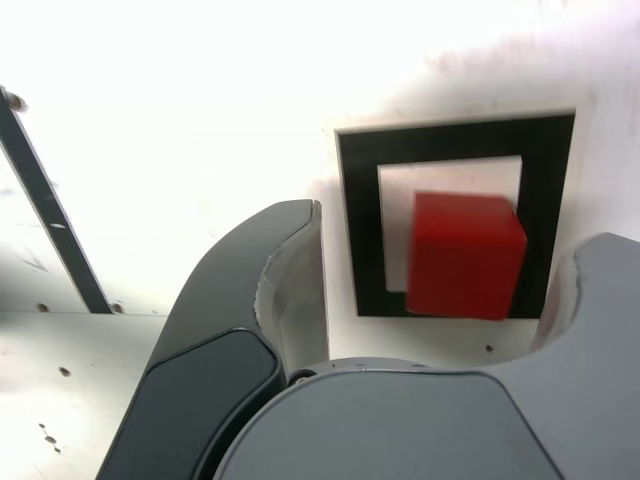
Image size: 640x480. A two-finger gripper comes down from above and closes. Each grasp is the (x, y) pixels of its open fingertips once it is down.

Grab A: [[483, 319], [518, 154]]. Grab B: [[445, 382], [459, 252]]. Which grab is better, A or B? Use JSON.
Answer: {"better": "A", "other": "finger_hits_object"}

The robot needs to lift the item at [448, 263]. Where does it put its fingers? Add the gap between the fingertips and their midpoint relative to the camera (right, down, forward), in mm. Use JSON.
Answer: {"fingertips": [[384, 238], [528, 247]], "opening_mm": 64, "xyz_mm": [64, 1, 180]}

